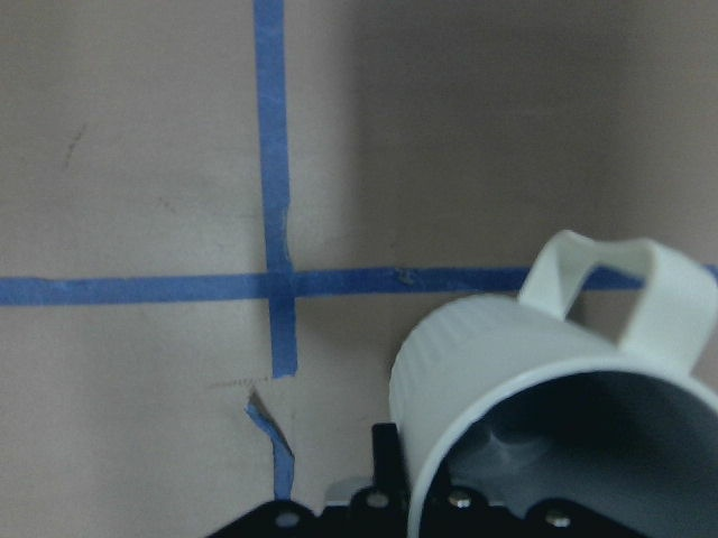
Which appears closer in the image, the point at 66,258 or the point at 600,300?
the point at 66,258

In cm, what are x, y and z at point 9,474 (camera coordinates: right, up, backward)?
(-14.2, -8.2, -20.8)

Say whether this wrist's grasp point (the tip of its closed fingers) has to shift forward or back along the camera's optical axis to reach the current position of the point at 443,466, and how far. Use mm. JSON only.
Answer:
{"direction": "back", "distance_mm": 29}

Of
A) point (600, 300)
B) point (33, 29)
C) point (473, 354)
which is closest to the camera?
point (473, 354)

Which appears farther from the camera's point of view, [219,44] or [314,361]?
[314,361]

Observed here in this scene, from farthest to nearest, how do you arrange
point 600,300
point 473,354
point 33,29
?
point 600,300, point 33,29, point 473,354

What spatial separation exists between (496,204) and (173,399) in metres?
0.148

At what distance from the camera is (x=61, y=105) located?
7.06 inches

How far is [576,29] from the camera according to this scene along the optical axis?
0.188m

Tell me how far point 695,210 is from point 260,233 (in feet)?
0.564

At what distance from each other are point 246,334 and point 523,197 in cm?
12.0

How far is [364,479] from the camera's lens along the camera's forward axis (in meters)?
0.223

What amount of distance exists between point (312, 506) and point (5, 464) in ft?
0.409

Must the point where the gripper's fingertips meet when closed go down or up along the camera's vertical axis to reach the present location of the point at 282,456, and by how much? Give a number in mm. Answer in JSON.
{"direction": "down", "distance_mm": 20}

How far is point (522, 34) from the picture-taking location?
18.7 cm

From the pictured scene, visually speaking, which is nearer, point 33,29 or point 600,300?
point 33,29

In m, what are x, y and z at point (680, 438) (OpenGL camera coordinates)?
(0.094, -0.049, -0.152)

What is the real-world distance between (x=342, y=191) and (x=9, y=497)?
183mm

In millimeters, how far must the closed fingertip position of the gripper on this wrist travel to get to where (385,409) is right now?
55

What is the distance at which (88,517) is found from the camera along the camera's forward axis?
0.215 metres

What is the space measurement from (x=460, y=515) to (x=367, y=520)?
1.9cm

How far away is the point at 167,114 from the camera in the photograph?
0.183 metres

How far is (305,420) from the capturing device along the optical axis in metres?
0.213

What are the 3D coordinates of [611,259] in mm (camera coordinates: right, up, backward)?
(94, 4, -195)

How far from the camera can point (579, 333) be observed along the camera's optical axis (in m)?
0.163

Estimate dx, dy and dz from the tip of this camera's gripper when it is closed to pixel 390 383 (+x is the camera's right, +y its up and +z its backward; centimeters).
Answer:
(-0.1, 1.3, -4.5)

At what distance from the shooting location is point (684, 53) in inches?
7.62
